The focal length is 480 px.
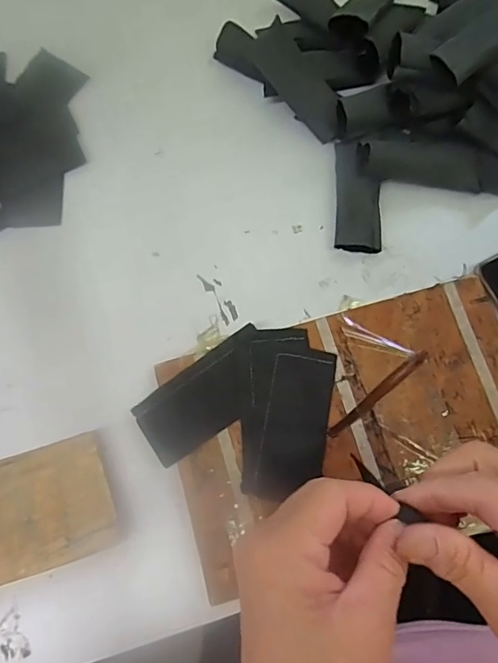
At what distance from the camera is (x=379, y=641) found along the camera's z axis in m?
0.184

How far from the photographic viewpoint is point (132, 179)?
1.451 feet

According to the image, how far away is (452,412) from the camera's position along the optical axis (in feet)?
1.200

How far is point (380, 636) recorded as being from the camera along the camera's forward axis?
185 mm

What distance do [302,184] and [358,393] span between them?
0.631 feet

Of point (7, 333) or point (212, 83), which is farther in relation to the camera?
point (212, 83)

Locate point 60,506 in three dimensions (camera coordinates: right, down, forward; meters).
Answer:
(-0.137, 0.127, 0.348)

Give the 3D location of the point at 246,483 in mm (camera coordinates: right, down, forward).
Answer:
(-2, 112, 352)

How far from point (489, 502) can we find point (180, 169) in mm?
367

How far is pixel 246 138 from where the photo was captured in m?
0.445

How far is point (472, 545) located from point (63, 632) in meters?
0.293

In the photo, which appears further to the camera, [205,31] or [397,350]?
[205,31]

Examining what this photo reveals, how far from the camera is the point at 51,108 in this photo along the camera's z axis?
45.9cm

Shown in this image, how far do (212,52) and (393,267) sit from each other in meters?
0.273

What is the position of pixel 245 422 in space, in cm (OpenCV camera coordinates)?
(-0.3, 6.9, 36.4)

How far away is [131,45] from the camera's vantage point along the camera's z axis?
0.476 meters

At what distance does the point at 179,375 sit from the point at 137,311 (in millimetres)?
71

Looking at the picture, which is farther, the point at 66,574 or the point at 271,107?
the point at 271,107

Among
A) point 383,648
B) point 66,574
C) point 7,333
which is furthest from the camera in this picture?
point 7,333

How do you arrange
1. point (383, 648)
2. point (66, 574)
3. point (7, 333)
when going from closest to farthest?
point (383, 648), point (66, 574), point (7, 333)

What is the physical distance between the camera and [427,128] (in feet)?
1.411

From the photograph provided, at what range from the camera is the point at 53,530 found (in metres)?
0.343

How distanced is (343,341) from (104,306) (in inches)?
7.93
